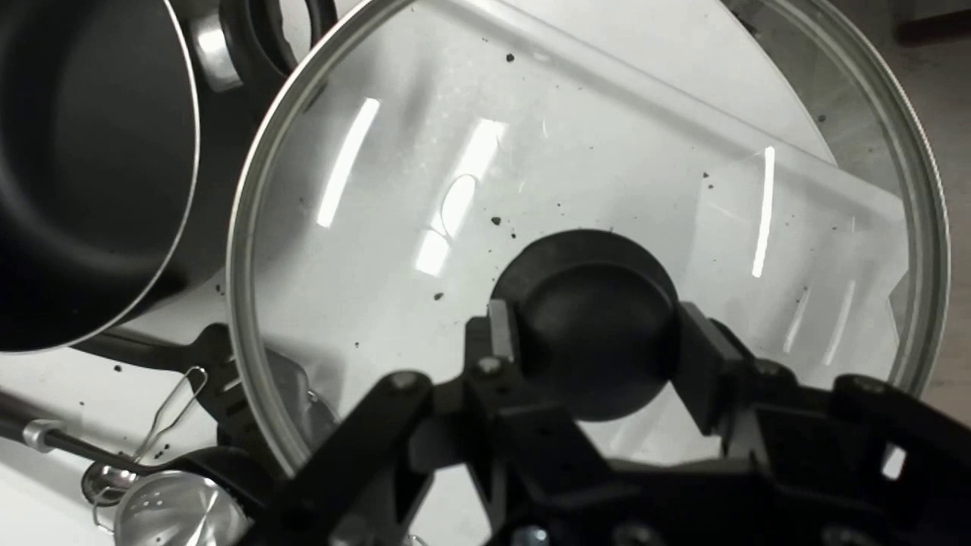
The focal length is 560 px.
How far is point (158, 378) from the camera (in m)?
0.406
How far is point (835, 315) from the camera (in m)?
0.330
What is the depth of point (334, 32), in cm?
19.8
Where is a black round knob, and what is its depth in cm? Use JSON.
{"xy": [585, 285], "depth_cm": 15.3}
